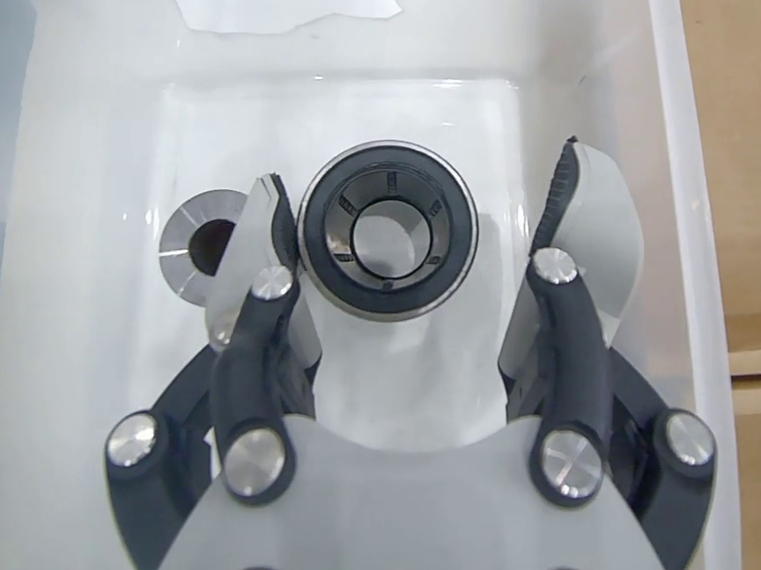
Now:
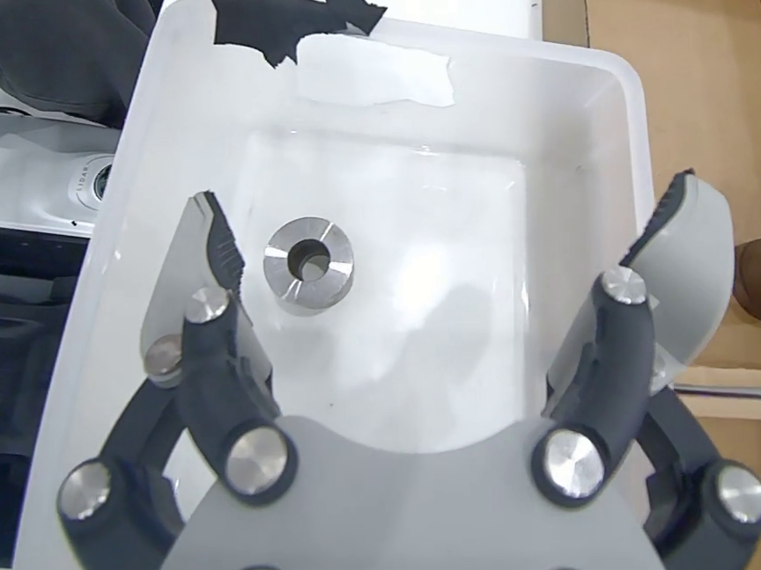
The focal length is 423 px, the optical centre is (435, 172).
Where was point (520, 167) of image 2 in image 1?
[511, 89]
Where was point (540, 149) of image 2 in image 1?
[534, 62]
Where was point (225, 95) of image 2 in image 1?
[106, 42]
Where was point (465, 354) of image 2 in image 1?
[458, 333]
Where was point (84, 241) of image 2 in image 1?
hidden
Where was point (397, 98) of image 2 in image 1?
[322, 13]
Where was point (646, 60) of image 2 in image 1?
out of view
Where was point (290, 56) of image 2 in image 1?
out of view
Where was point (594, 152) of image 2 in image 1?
[604, 54]
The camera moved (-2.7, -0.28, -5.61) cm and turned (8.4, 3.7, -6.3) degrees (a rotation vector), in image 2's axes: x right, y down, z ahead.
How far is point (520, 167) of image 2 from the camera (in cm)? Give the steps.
Same point in image 1: (511, 89)
Lens distortion: small
Without the rotation = (511, 89) rotated by (-8.4, -3.7, 6.3) degrees = (487, 160)
Parallax in x = 487 - 520 = -33 px
Pixels from centre = 487 - 435 = 52 px
Depth = (focal length * move right - pixels from centre * move ahead) / parallax = (423 * (-2.7) - 52 * (-5.61)) / (-33) = (-1142.1 - (-291.72)) / (-33) = -850.38 / (-33) = 25.8 cm
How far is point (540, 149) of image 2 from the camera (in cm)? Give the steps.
Same point in image 1: (534, 62)
Lens distortion: small
Without the rotation = (534, 62) rotated by (-8.4, -3.7, 6.3) degrees = (511, 137)
Parallax in x = 511 - 540 = -29 px
Pixels from centre = 511 - 435 = 76 px
Depth = (focal length * move right - pixels from centre * move ahead) / parallax = (423 * (-2.7) - 76 * (-5.61)) / (-29) = (-1142.1 - (-426.36)) / (-29) = -715.74 / (-29) = 24.7 cm
